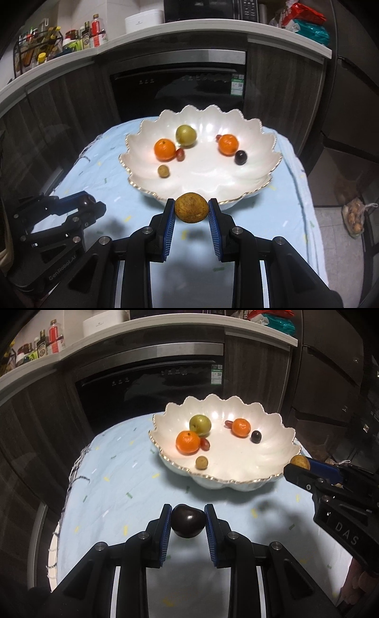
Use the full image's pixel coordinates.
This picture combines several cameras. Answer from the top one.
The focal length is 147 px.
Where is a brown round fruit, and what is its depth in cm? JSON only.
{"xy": [191, 207], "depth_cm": 10.5}
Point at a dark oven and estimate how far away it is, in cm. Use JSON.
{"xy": [180, 88], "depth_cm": 51.9}
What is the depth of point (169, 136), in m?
0.342
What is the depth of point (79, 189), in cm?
25.0
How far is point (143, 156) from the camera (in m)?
0.285
